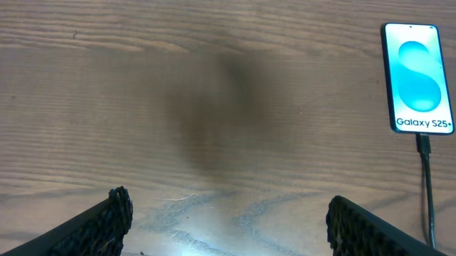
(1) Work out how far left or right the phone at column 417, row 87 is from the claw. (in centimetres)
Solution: right by 24.5 centimetres
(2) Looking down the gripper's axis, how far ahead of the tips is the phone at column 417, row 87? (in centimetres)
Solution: 22.1 centimetres
